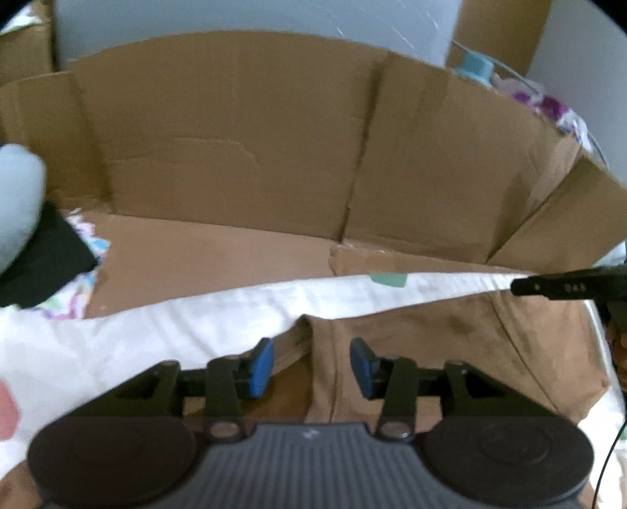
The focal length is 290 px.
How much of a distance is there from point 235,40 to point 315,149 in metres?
0.132

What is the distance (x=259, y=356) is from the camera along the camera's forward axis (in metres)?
0.104

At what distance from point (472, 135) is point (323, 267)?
20.4 cm

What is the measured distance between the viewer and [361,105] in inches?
8.76

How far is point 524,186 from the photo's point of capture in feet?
0.824

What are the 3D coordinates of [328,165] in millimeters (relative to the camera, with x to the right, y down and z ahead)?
(17, -103, 274)

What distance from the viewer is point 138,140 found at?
0.250 m

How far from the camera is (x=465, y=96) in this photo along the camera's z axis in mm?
197

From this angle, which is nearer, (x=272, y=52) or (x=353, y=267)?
(x=272, y=52)

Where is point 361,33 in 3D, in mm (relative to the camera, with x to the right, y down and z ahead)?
(48, -225, 203)

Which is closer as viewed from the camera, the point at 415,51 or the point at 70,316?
the point at 70,316

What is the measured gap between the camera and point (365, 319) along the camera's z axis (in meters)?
0.227

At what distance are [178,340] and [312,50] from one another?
10.11 inches

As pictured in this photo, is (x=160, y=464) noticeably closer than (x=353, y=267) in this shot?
Yes

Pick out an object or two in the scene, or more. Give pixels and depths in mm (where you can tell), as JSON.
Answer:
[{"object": "white sheet", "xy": [157, 333], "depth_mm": 199}, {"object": "black cloth", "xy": [43, 266]}, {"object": "small green tag", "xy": [388, 278], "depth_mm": 264}, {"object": "colourful patterned cloth", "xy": [88, 282], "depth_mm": 228}, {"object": "brown garment", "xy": [451, 352], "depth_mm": 218}]

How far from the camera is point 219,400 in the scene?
0.067 metres

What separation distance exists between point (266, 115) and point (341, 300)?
0.595 feet

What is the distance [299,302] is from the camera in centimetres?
23.4
